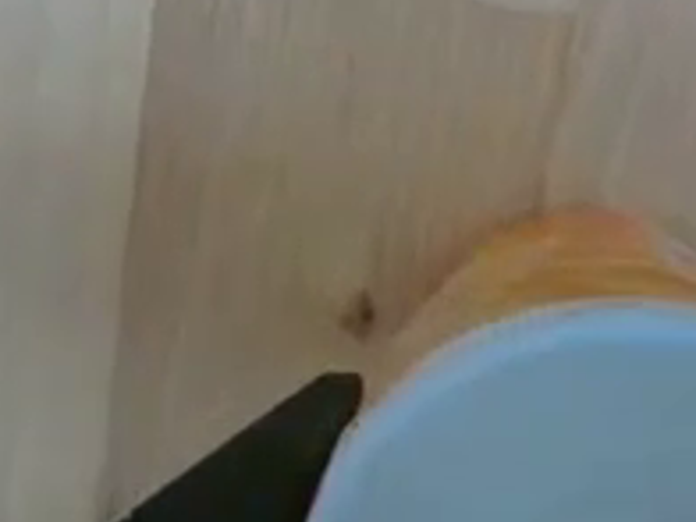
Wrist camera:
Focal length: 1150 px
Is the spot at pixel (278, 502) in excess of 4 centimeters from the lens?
yes

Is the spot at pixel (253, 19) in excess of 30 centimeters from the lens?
no

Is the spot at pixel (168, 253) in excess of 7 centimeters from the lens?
yes

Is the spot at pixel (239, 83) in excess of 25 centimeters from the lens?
no

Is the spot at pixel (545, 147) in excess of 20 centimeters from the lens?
no

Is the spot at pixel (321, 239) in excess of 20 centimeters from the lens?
no

